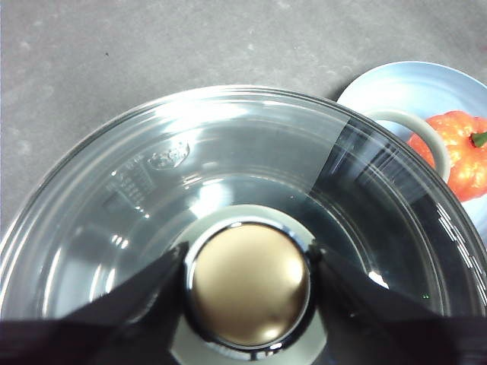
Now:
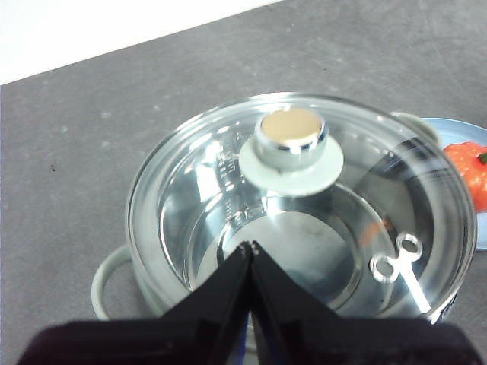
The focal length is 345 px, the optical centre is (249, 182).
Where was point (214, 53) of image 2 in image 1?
out of view
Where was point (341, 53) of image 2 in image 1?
out of view
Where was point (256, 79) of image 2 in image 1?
out of view
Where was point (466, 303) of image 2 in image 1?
hidden
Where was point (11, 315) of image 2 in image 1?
out of view
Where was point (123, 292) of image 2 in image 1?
hidden
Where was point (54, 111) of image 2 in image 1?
out of view
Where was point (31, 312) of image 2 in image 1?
out of view
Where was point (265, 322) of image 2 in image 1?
on the gripper
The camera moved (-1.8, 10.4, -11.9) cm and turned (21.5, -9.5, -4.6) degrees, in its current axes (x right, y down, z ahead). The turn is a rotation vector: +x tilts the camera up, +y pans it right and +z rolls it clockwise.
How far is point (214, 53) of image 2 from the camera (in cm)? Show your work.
Match in image 1: out of view, so can't triangulate
Depth: about 65.8 cm
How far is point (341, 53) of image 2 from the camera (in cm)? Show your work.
Match in image 1: out of view, so can't triangulate
Depth: about 62.5 cm
